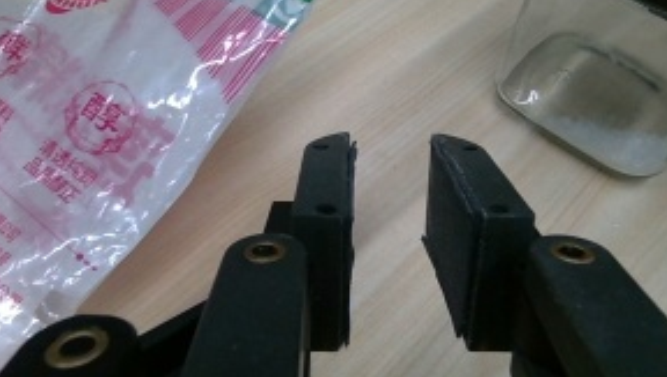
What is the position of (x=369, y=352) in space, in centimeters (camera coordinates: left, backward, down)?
(-1.1, -14.7, 4.8)

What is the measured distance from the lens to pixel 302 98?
0.661ft

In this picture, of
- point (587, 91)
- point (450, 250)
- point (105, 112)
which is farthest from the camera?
point (587, 91)

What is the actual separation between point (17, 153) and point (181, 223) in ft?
0.170

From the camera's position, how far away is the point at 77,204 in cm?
12.9

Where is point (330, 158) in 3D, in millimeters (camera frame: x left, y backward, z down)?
(1, -99, -6)

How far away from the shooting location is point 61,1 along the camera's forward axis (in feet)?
0.504

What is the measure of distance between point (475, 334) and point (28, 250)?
4.14 inches

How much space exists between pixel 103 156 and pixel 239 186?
2.11 inches

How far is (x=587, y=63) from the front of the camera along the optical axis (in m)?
0.163

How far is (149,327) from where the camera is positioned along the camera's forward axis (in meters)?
0.151

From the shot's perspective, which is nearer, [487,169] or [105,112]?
[487,169]

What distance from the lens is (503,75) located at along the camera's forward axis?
192 mm

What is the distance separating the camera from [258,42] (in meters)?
0.133

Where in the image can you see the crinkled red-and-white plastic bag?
(40, 132)

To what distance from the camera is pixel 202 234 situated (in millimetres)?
168

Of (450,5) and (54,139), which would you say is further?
(450,5)

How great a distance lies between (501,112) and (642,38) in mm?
62
